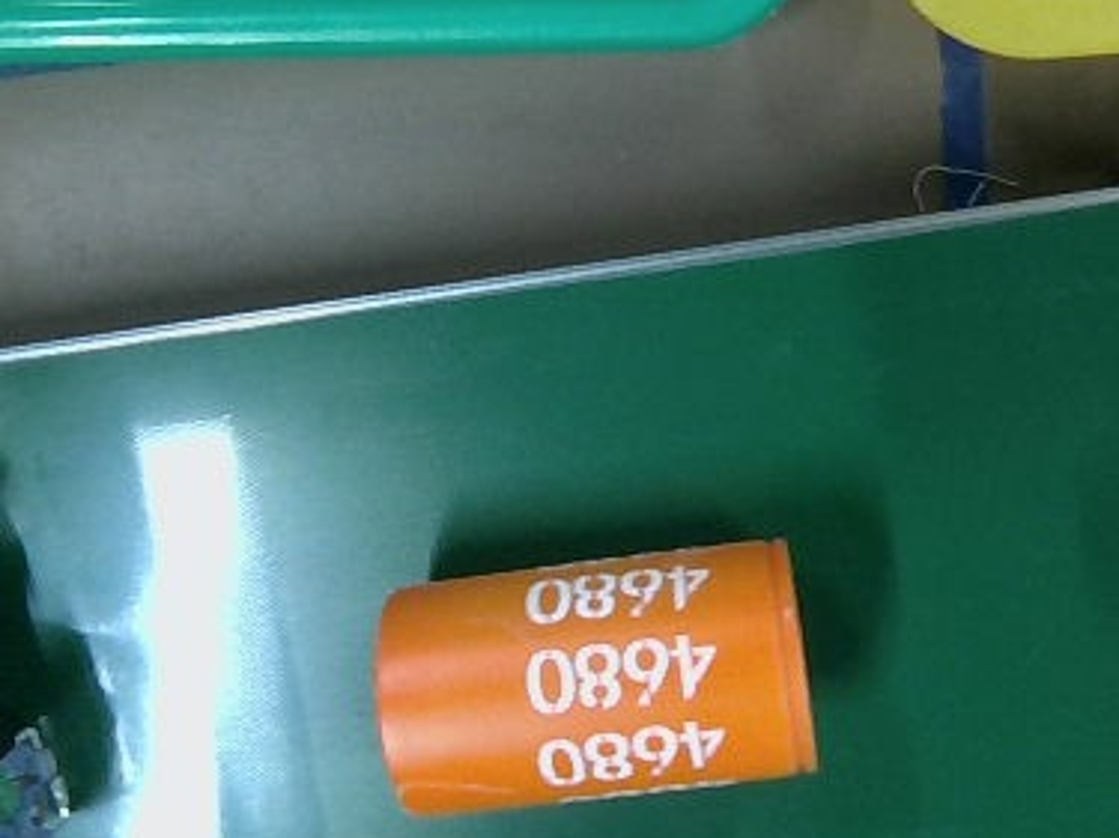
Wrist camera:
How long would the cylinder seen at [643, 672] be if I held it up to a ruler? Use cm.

8

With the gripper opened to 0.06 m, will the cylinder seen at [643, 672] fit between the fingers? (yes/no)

yes

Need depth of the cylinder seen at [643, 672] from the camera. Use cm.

25

